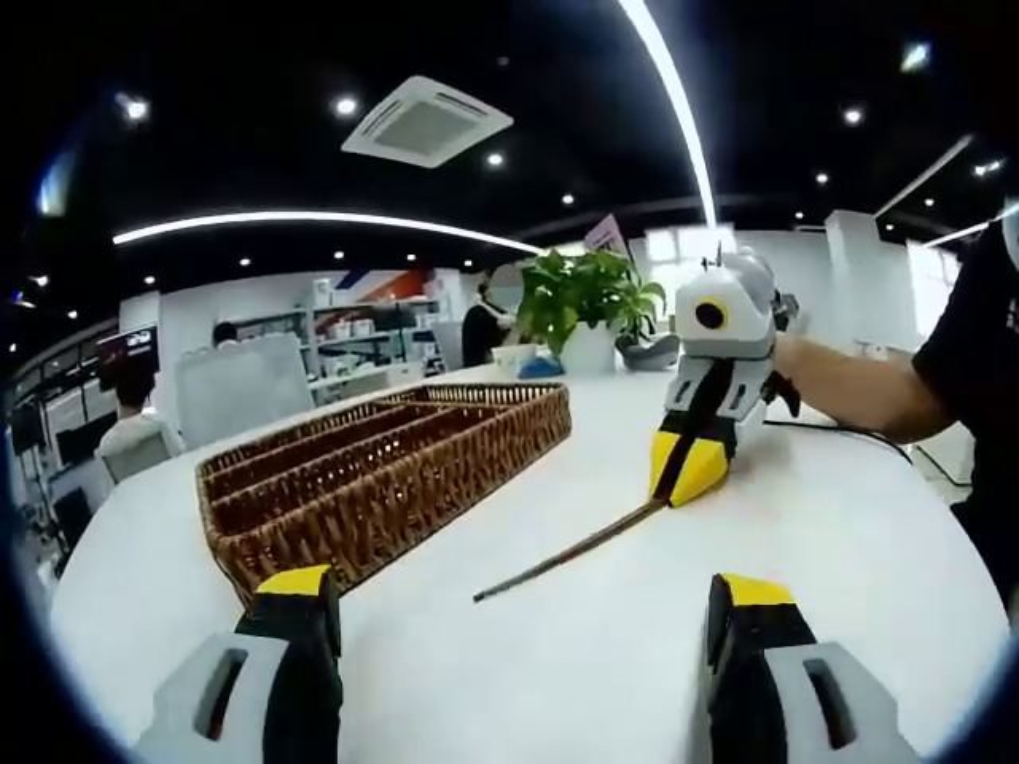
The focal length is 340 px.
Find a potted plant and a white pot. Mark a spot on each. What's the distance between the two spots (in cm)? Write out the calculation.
Potted plant: pixel (589, 298), depth ≈ 70.3 cm
White pot: pixel (589, 350), depth ≈ 76.1 cm
Difference across the image ≈ 10.9 cm
Depth difference = 76.1 - 70.3 = 5.8 cm
Straight-line distance = √(difference across the image² + depth difference²) = √(10.9² + 5.8²) = 12.3 cm
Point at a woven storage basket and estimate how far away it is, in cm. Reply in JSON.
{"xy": [344, 489], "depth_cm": 14.4}
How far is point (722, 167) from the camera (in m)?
2.344
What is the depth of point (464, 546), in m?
0.173
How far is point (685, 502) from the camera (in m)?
0.187
